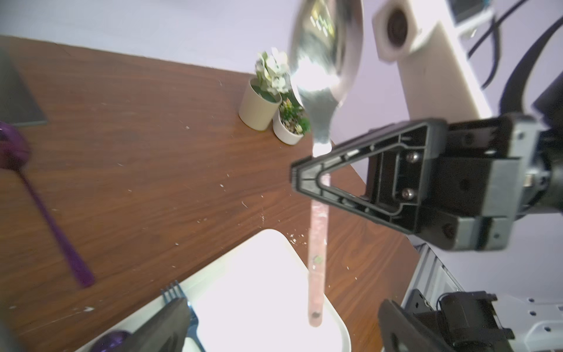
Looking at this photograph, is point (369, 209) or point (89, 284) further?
point (89, 284)

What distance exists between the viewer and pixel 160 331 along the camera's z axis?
0.073 m

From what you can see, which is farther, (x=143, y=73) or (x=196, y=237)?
(x=143, y=73)

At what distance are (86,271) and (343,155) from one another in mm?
291

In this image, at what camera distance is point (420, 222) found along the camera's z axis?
129 mm

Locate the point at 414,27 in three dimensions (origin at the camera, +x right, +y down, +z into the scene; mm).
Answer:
(80, -93, 119)

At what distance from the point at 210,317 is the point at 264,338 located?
79 millimetres

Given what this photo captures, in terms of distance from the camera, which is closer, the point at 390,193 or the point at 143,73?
the point at 390,193

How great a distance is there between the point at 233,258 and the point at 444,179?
10.74 inches

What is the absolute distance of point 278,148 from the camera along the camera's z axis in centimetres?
54.1

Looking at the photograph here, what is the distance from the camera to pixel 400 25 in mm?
126

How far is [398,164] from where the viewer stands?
128mm

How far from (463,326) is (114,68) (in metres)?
0.765

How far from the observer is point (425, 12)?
0.383ft

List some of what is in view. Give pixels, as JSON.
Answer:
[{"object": "silver spoon", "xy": [326, 55]}, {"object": "blue fork", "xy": [174, 293]}]

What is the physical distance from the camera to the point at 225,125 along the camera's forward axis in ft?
1.567

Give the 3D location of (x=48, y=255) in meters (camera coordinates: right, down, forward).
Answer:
(-0.252, 0.063, 0.212)

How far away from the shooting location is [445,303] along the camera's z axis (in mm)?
335
